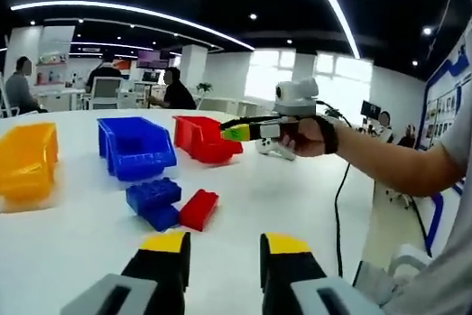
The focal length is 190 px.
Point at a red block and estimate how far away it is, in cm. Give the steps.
Pixel: (198, 208)
Endpoints: (187, 203), (211, 216)
Span in pixels = sqrt((211 - 187)^2 + (216 - 203)^2) = 27 px
Actual span ≈ 3.4 cm
Depth = focal length * actual span / span in pixels = 190 * 3.4 / 27 = 23.9 cm
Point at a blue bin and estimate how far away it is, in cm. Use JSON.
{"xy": [136, 147], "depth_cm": 40.9}
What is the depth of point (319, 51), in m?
3.84
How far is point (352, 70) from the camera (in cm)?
335.5
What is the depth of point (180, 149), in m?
0.49
